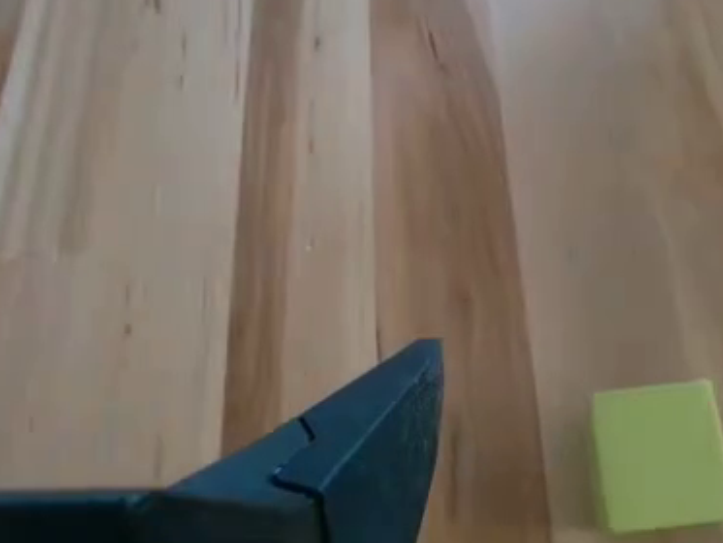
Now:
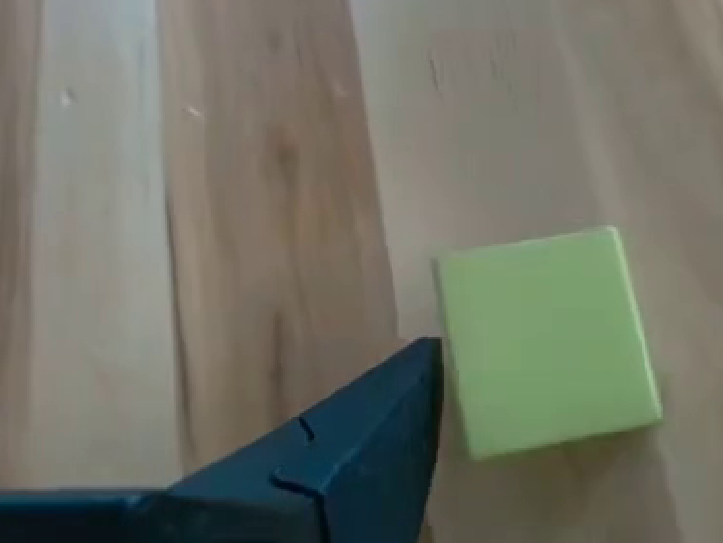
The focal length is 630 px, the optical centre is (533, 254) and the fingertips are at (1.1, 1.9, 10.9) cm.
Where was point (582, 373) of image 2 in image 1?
[687, 484]
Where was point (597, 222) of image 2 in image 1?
[691, 376]
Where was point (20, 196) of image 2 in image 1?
[275, 313]
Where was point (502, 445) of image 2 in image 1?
[632, 525]
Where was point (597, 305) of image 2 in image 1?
[698, 439]
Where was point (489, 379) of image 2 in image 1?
[625, 484]
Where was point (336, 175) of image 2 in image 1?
[499, 319]
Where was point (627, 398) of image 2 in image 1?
[714, 501]
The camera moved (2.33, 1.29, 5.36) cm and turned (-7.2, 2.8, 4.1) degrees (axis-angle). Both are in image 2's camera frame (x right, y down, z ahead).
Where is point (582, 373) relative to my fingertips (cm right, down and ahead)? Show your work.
In image 1: (687, 484)
Lens distortion: small
With the camera's turn undone = (687, 484) rotated by (7.2, -2.8, -4.1) degrees = (662, 386)
Shift in x = 662 - 582 = 80 px
Pixels from centre = 662 - 533 = 129 px
Depth = (focal length * move right - pixels from centre * move ahead) / shift = (630 * 2.33 - 129 * 5.36) / 80 = (1467.9 - 691.44) / 80 = 776.46 / 80 = 9.7 cm
Right of the camera = (x - centre x) * depth / focal length = (582 - 533) * 9.7 / 630 = 0.8 cm
Down from the camera = (y - centre y) * depth / focal length = (373 - 254) * 9.7 / 630 = 1.8 cm
Offset = (right, down, depth) - fingertips = (0.8, 1.8, 9.7) - (1.1, 1.9, 10.9) = (-0.3, -0.1, -1.2) cm
Is that point where the fingertips would close? yes
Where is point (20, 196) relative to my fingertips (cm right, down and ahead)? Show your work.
In image 1: (275, 313)
Lens distortion: small
With the camera's turn undone = (275, 313) rotated by (7.2, -2.8, -4.1) degrees = (242, 254)
Shift in x = 242 - 20 = 222 px
Pixels from centre = 242 - 533 = -291 px
Depth = (focal length * move right - pixels from centre * move ahead) / shift = (630 * 2.33 - (-291) * 5.36) / 222 = (1467.9 - (-1559.76)) / 222 = 3027.66 / 222 = 13.6 cm
Right of the camera = (x - centre x) * depth / focal length = (20 - 533) * 13.6 / 630 = -11.1 cm
Down from the camera = (y - centre y) * depth / focal length = (196 - 254) * 13.6 / 630 = -1.3 cm
Offset = (right, down, depth) - fingertips = (-11.1, -1.3, 13.6) - (1.1, 1.9, 10.9) = (-12.2, -3.2, 2.7) cm
Is that point where the fingertips would close? no
